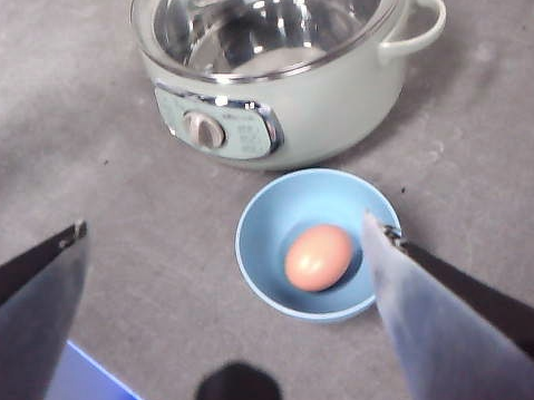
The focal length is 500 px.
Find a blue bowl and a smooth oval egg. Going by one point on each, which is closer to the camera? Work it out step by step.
Blue bowl: pixel (302, 200), depth ≈ 41.4 cm
Smooth oval egg: pixel (319, 255), depth ≈ 37.5 cm
Compare the depths: 37.5 < 41.4
Closer to the camera: smooth oval egg
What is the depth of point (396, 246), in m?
0.114
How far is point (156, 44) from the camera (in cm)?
43.7
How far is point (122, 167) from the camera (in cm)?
52.4
